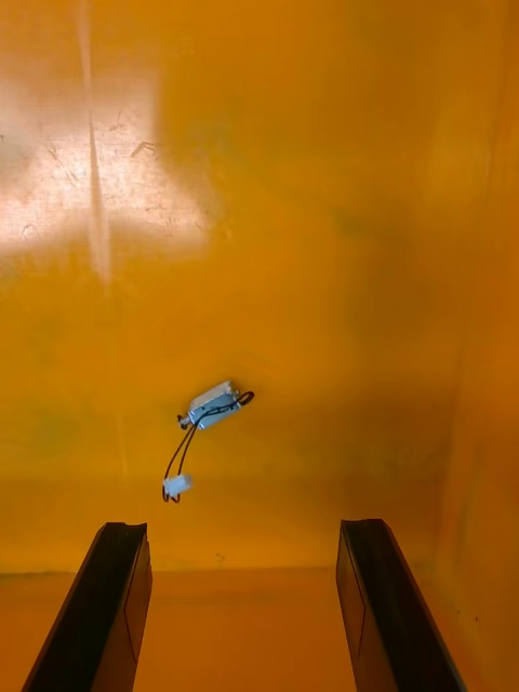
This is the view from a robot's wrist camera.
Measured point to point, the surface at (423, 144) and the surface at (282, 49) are 6.2 cm apart.
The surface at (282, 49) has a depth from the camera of 15.0 cm.
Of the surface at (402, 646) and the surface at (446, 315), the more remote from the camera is the surface at (446, 315).
